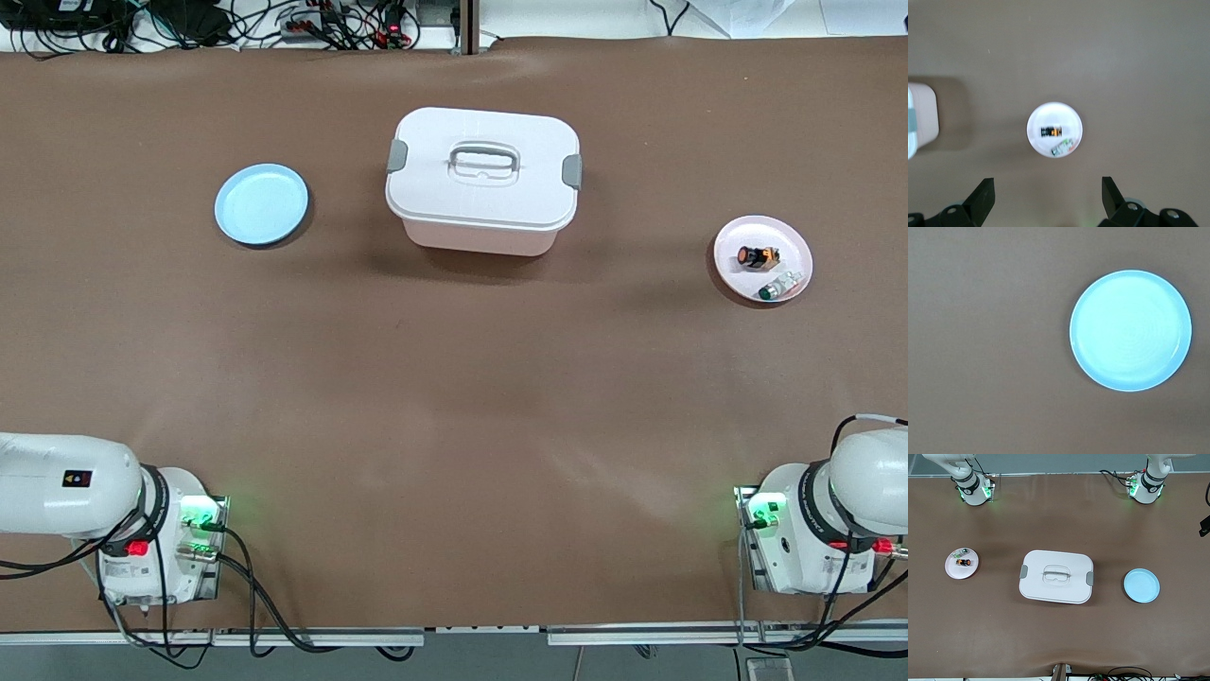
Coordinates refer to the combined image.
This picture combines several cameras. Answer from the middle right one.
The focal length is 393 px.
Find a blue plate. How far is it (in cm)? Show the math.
Location: (1129, 330)
Opposite edges: (1087, 374), (1174, 286)
Size in the image = √((1174 - 1087)² + (374 - 286)²) = 124 px
Real size ≈ 18.8 cm
Depth = focal length · real size / size in the image = 393 · 18.8 / 124 = 59.6 cm
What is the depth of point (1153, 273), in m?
0.60
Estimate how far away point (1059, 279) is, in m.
0.61
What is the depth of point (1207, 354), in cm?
61.9
